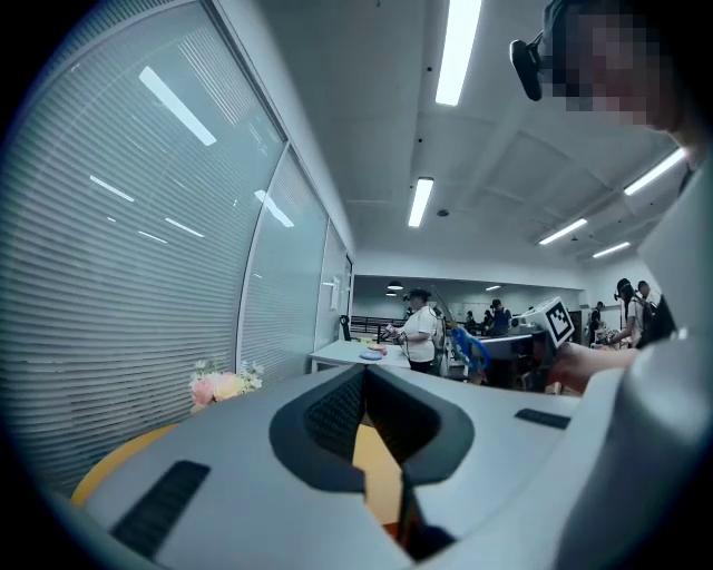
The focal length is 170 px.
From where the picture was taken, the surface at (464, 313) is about 5.0 metres away.
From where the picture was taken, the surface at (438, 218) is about 3.8 metres away.
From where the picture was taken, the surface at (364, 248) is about 4.1 metres away.
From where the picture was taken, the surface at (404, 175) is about 2.6 metres away.
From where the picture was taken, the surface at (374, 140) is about 2.0 metres away.
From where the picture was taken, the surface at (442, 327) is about 1.7 metres away.
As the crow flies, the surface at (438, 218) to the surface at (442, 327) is 3.2 metres.
